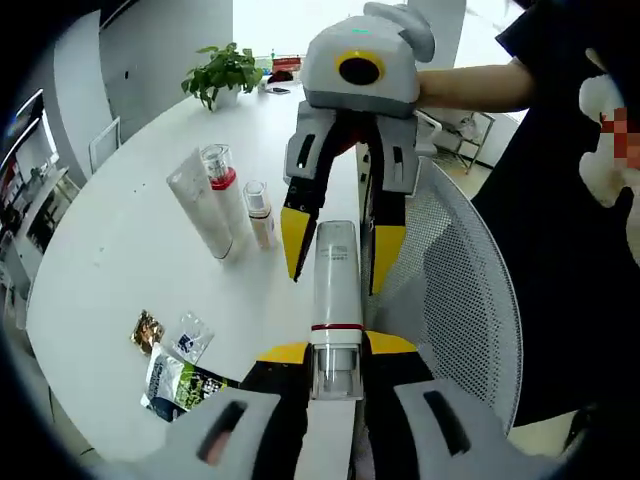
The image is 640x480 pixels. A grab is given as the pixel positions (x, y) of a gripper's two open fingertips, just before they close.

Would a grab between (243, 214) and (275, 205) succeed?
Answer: Yes

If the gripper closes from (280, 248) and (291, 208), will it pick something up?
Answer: No

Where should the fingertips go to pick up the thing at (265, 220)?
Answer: [[239, 210], [277, 201]]

